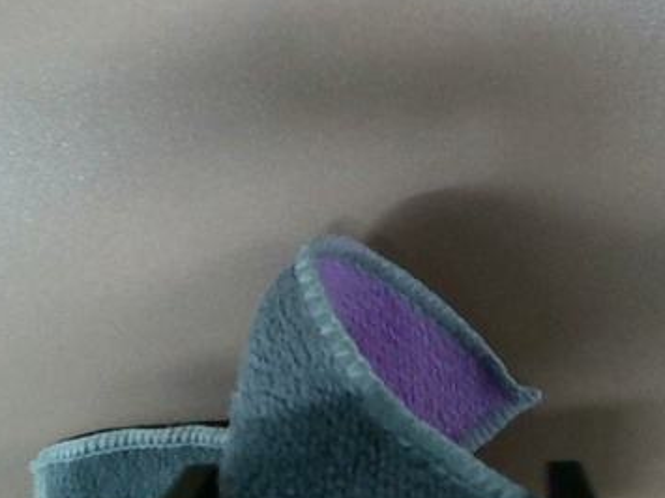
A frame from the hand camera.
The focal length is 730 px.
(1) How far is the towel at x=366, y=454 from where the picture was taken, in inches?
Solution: 5.0
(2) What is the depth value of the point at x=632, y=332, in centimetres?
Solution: 16.3
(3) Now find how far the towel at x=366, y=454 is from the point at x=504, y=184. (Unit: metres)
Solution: 0.068
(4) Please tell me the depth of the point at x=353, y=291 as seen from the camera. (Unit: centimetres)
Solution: 14.8
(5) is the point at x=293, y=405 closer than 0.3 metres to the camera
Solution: yep
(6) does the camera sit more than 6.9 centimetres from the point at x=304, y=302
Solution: yep
